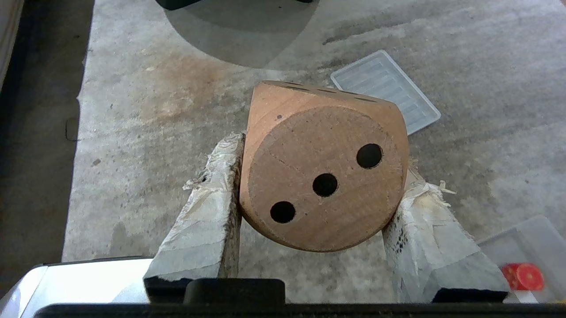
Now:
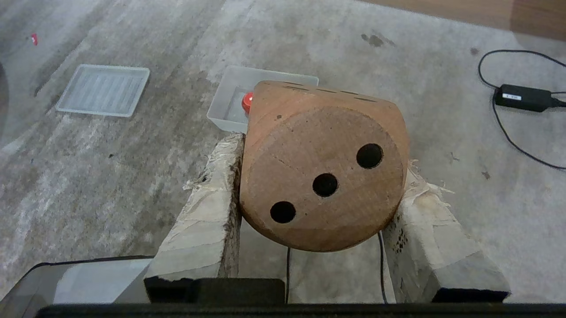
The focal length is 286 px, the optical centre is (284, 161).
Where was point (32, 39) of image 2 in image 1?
out of view
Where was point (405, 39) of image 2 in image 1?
out of view
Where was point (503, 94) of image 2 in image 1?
out of view
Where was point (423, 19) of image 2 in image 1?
out of view
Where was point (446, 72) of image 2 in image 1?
out of view
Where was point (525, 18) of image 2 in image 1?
out of view
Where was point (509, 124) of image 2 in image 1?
out of view
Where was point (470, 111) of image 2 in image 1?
out of view
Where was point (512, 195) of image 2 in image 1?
out of view
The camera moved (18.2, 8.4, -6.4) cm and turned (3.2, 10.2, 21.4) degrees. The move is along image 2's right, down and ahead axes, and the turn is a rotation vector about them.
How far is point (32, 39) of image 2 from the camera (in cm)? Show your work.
Match in image 1: out of view, so can't triangulate
Depth by eye ≈ 105.4 cm
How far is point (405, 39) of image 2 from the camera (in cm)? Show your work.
Match in image 1: out of view, so can't triangulate
Depth by eye ≈ 85.8 cm
